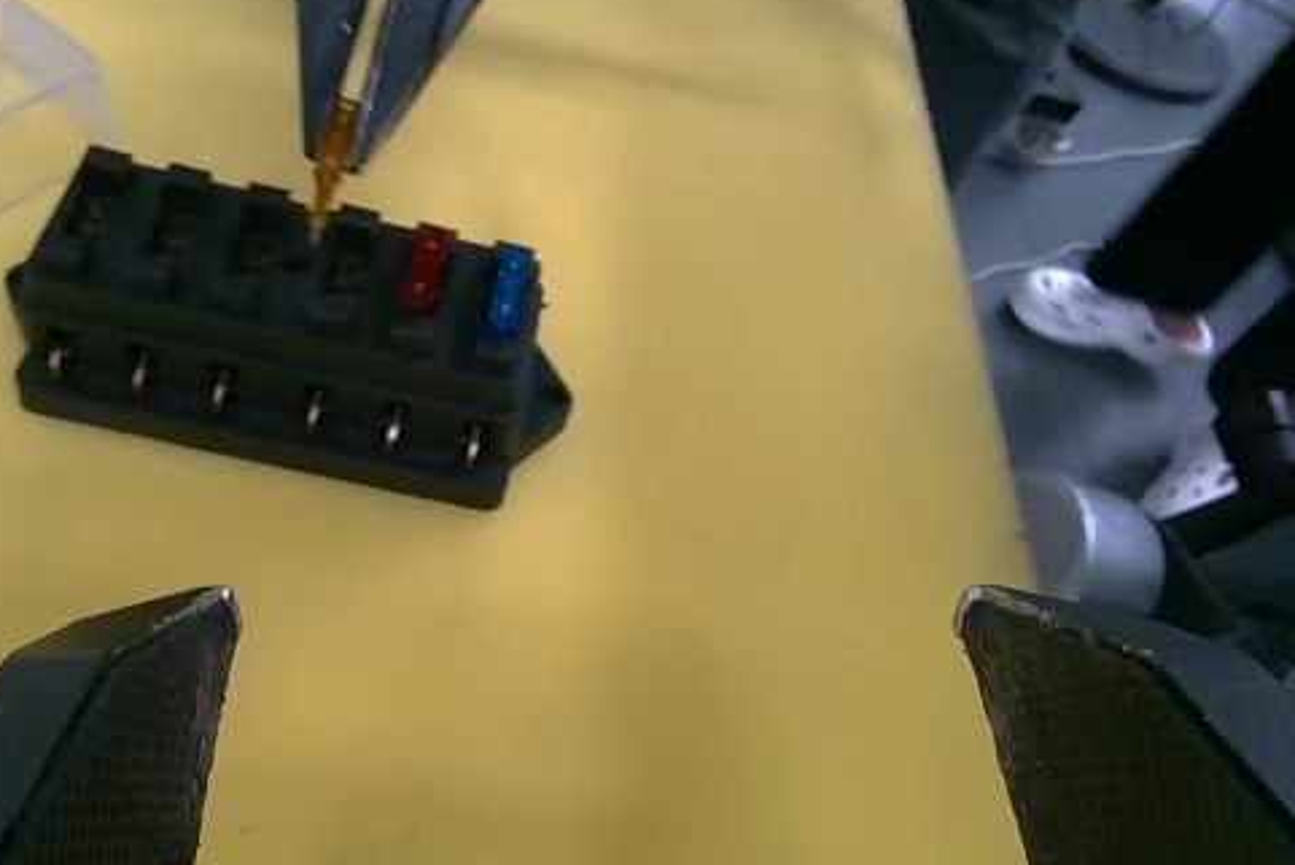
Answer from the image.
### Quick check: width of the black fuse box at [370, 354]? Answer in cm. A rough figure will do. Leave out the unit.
4

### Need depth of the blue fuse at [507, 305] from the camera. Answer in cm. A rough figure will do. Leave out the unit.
19

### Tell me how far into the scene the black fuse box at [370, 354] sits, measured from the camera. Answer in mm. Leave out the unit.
183

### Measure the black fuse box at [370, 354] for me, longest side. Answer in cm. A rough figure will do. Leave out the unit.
10

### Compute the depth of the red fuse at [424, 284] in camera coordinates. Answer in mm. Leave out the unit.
185

